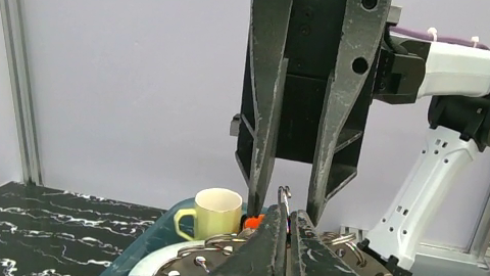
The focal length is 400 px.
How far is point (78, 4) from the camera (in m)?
0.780
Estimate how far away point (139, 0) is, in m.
0.765
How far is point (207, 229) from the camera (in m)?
0.675
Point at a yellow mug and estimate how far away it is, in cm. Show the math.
Location: (216, 213)
Opposite edges: (173, 220), (241, 206)
Size in pixels = sqrt((241 - 173)**2 + (220 - 206)**2) = 69 px
Real size ~ 11.5 cm
Distance = focal length * real size / size in pixels = 400 * 11.5 / 69 = 66.7 cm
